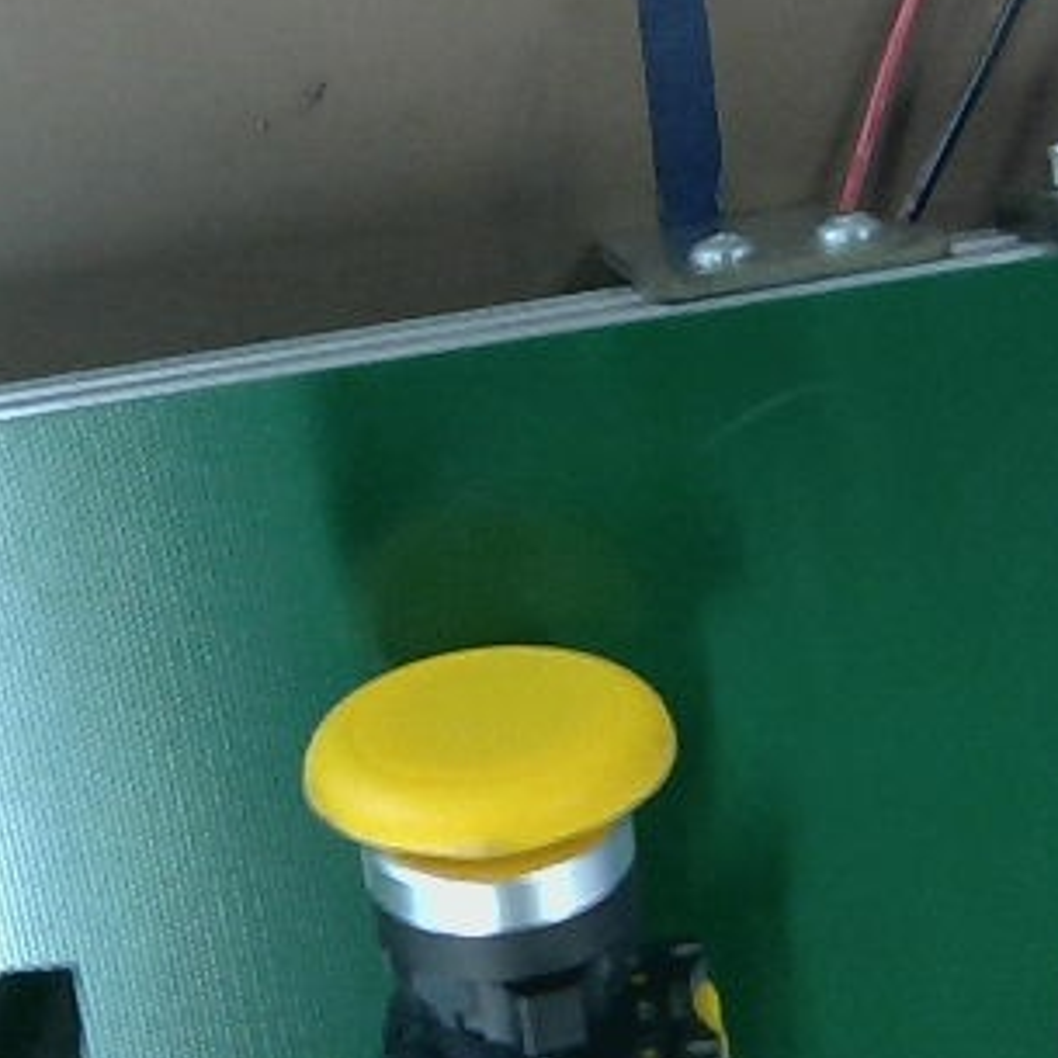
How about the yellow-capped button at (487, 754), does it exceed 0.08 m across?
nope
